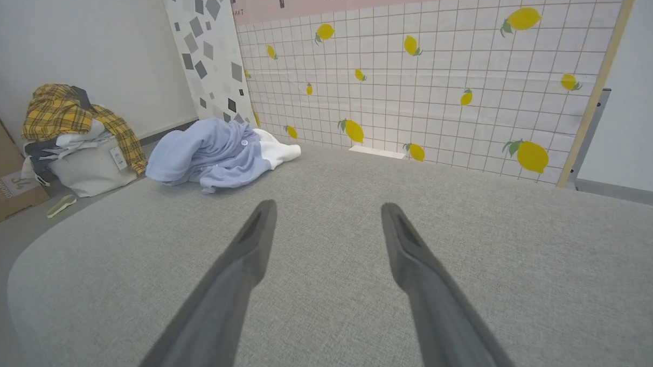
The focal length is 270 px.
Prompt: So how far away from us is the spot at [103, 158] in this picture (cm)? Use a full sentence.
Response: Relative to the camera, the spot at [103, 158] sits at a depth of 120.5 centimeters.

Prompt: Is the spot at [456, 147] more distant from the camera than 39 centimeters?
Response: Yes

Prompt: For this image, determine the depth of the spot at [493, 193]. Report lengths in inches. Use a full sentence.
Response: The spot at [493, 193] has a depth from the camera of 13.7 inches.

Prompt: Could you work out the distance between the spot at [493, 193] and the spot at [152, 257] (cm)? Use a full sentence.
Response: The Euclidean distance from the spot at [493, 193] to the spot at [152, 257] measures 43.1 centimeters.

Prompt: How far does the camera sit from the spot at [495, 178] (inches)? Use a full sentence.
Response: The spot at [495, 178] lies at roughly 15.3 inches from the camera.

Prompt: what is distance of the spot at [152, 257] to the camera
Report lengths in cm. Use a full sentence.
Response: Seen from the camera, the spot at [152, 257] lies at a depth of 30.1 centimeters.

